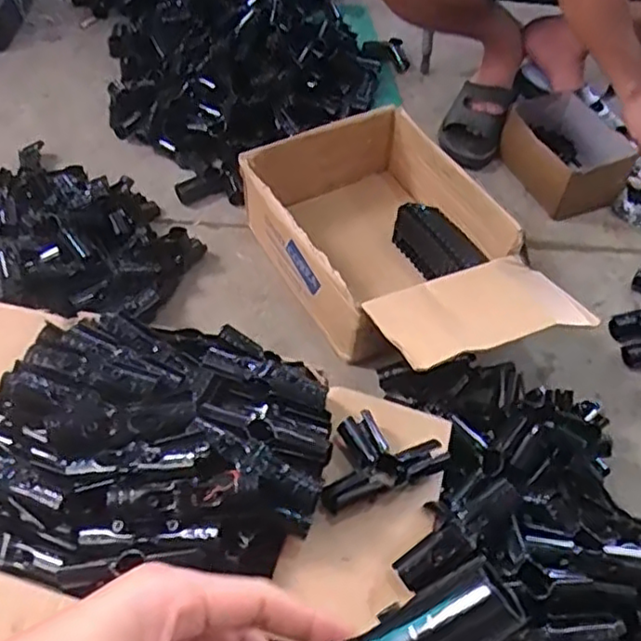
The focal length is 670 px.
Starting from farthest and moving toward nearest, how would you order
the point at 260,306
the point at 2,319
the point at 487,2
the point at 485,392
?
1. the point at 487,2
2. the point at 260,306
3. the point at 485,392
4. the point at 2,319

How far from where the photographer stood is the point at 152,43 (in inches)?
49.20

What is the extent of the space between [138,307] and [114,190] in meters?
0.320

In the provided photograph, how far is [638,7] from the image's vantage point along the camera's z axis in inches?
42.83

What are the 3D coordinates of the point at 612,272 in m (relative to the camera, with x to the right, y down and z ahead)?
(0.443, -0.073, 1.020)

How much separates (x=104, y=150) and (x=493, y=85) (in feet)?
2.376

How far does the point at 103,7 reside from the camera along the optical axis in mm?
1409

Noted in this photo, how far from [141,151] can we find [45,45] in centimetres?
45.9

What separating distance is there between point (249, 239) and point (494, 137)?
0.485 meters

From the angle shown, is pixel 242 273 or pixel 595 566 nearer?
pixel 595 566

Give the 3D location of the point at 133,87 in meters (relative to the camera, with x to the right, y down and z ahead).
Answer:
(-0.329, -0.409, 1.182)

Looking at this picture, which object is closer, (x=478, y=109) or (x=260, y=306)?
(x=260, y=306)

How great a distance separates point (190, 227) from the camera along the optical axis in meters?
1.061

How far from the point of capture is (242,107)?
1155 millimetres

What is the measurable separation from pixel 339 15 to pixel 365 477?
109.0 cm

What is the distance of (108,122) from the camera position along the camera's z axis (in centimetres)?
121.3

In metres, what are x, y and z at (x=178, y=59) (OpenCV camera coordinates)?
(-0.252, -0.464, 1.195)

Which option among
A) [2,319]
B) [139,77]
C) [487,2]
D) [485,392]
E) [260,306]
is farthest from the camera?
[139,77]

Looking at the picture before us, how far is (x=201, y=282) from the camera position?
3.302 ft

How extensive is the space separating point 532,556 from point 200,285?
1.970 feet

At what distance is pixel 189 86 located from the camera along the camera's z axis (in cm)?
117.0

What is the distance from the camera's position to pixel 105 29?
1.376 meters

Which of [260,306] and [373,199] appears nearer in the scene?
[260,306]
